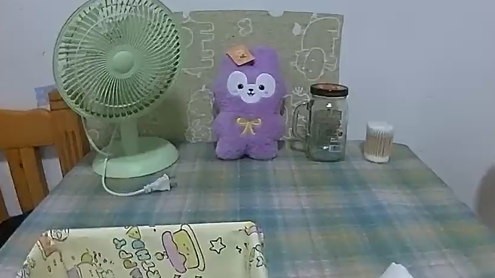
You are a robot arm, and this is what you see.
Q: Would sliding the purple plush toy at (250,123) a little rightward in the image bring it nearer to the green desk fan at (117,48)?
A: no
Q: Project the centers of the purple plush toy at (250,123) and the green desk fan at (117,48) onto the image's horizontal axis. Which end of the resulting interval, left or right, comes from the purple plush toy at (250,123)?
A: right
Q: Would turning the camera to the right make the yellow cartoon-print storage box at (164,263) drift toward the edge of the frame?
A: yes
Q: Hit the yellow cartoon-print storage box at (164,263) sideways toward the farthest side edge of the frame. Which way is that, right or left?
A: right
Q: Cropping slivers off the image's lower edge, which object is lost sooner, the green desk fan at (117,48) or the purple plush toy at (250,123)?
A: the purple plush toy
